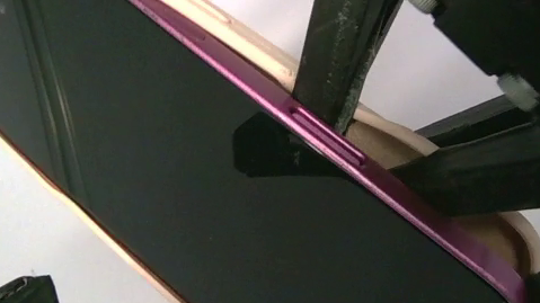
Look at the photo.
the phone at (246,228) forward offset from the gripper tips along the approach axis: 2 cm
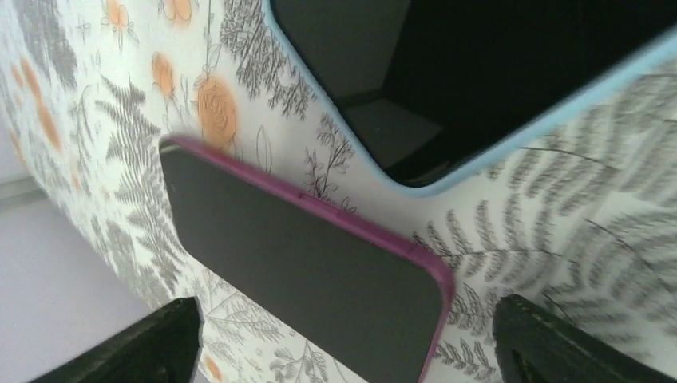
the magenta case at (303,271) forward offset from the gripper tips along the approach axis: 4 cm
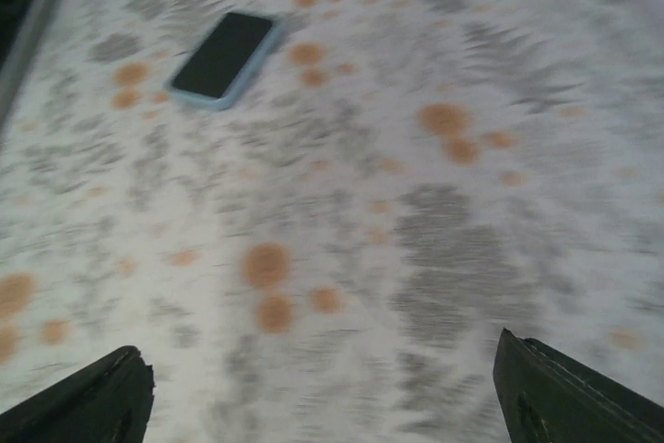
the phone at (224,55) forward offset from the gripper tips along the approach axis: 39 cm
